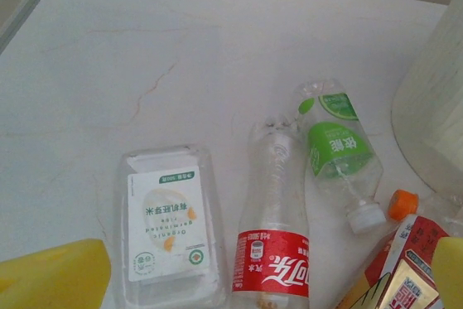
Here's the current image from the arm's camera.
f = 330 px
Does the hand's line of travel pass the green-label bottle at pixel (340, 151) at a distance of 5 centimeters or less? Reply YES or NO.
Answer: NO
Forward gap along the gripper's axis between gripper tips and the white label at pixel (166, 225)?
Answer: ~13.3 centimeters
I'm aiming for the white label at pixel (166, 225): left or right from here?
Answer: left
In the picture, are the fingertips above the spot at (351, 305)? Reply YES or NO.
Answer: YES
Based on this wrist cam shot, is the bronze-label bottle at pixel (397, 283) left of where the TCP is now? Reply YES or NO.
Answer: NO
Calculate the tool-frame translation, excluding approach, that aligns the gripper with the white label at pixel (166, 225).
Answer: left 8.2 centimeters / down 10.7 centimeters
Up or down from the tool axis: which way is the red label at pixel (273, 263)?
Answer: down
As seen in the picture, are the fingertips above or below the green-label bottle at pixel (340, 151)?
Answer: below
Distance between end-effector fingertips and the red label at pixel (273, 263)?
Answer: ~16.5 centimeters
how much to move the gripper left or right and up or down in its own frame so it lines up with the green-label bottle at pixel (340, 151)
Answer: right 6.7 centimeters / down 7.7 centimeters
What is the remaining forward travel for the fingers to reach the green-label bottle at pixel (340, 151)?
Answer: ~20.3 centimeters
